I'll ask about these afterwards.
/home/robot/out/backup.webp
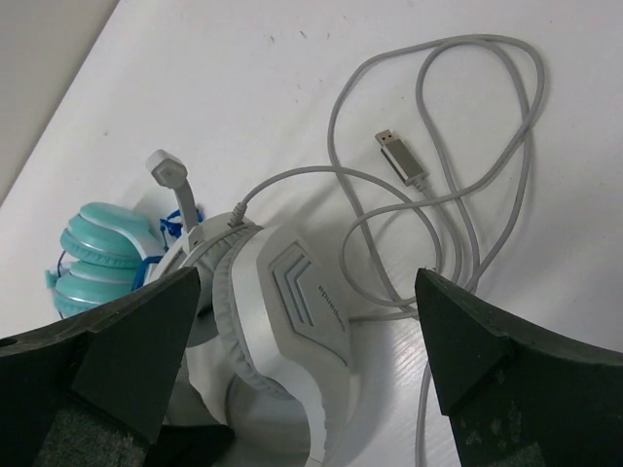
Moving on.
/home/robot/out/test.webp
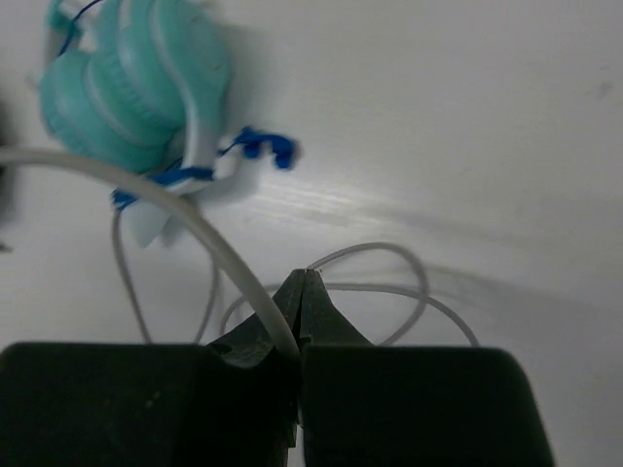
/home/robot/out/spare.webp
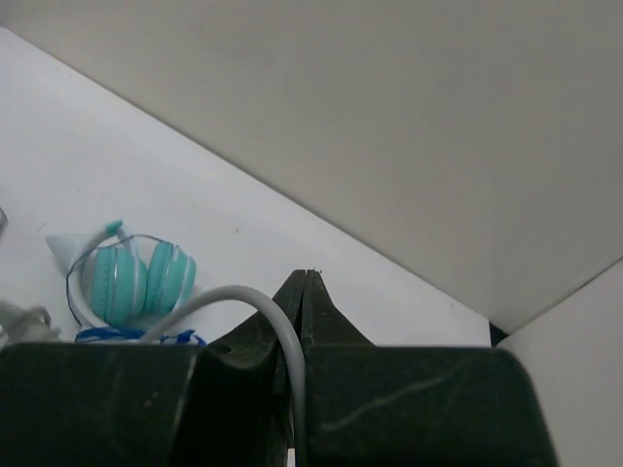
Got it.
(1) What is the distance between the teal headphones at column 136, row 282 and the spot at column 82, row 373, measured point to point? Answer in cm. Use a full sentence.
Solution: The distance separating the teal headphones at column 136, row 282 and the spot at column 82, row 373 is roughly 43.0 cm.
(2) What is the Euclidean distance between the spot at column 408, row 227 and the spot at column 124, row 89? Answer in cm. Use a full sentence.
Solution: distance from the spot at column 408, row 227 to the spot at column 124, row 89 is roughly 58.9 cm
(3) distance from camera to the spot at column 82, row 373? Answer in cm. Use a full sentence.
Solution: The distance between the lens and the spot at column 82, row 373 is 3.2 cm.
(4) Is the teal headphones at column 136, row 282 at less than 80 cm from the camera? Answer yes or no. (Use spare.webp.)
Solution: Yes.
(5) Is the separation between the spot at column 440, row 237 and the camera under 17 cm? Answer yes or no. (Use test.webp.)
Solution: No.
